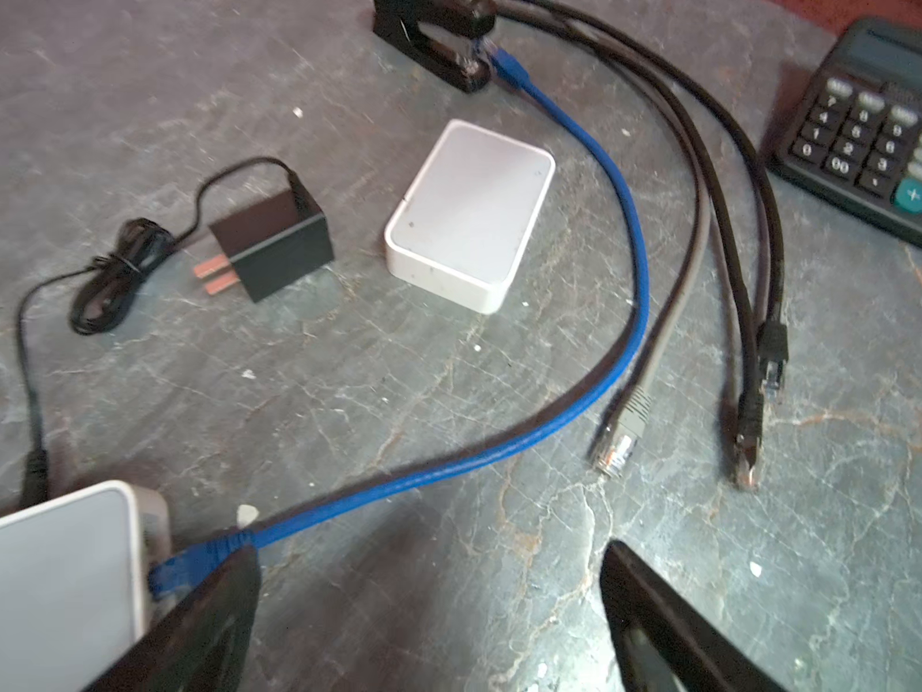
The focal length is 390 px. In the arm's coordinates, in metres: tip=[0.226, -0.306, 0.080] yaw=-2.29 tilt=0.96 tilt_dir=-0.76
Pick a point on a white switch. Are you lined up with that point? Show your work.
White switch: at (17, 594)
Spot straight below the gripper: (415, 568)
Gap right in the picture ≈ -0.131 m
Gap up in the picture ≈ -0.005 m
Picture right, in the arm's axes = (cos(yaw), sin(yaw)) = (cos(-2.29), sin(-2.29)) = (-0.659, -0.752)
Picture up, in the arm's axes = (-sin(yaw), cos(yaw)) = (0.752, -0.659)
Move = gap right * picture right + gap up * picture up = -0.131 * (-0.659, -0.752) + (-0.005) * (0.752, -0.659) = (0.083, 0.102) m
New position = tip + move = (0.226, -0.306) + (0.083, 0.102) = (0.309, -0.204) m
Length of the move = sqrt(0.083^2 + 0.102^2) = 0.132 m
Lined up (within 0.02 m)? 0.132 >= 0.02, so no
